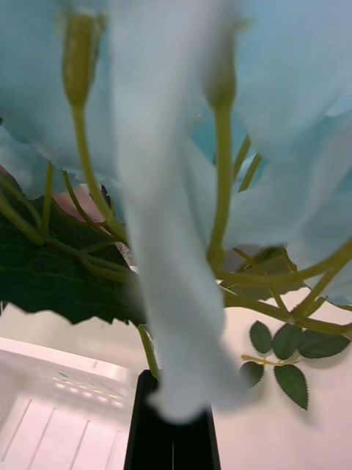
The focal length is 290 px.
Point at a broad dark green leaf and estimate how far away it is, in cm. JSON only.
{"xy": [286, 341], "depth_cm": 36.4}
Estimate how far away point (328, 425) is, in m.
0.307
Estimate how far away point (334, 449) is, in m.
0.294
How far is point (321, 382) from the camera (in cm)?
33.2
